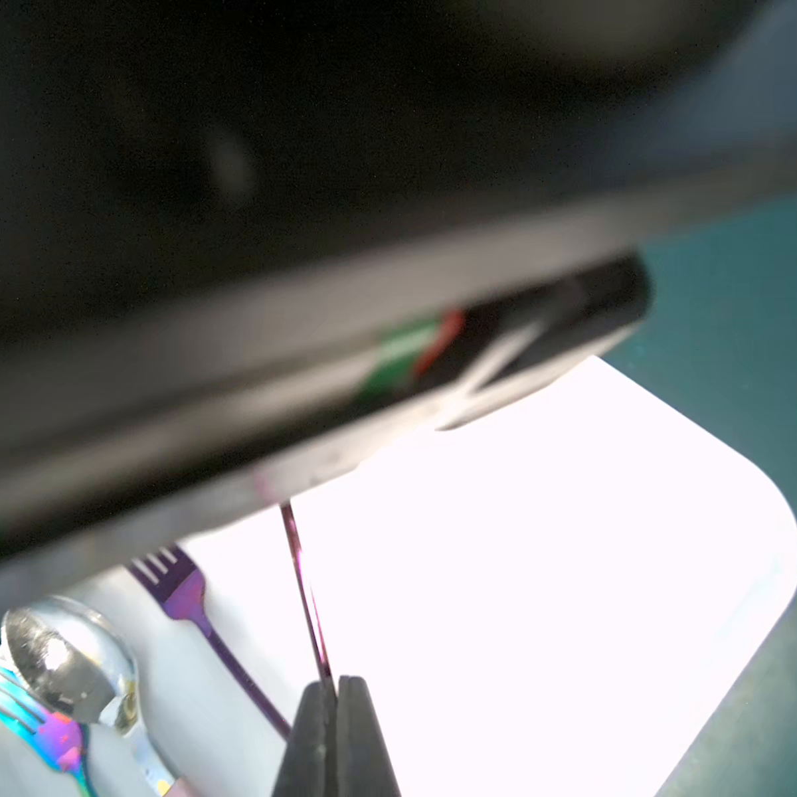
| fingertip-to-purple fork lateral offset | 7.9 cm to the left |
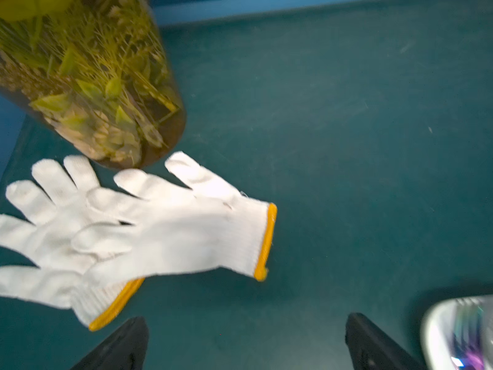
| fingertip-to-blue fork at pixel (467,353) lateral offset | 17.6 cm to the right |
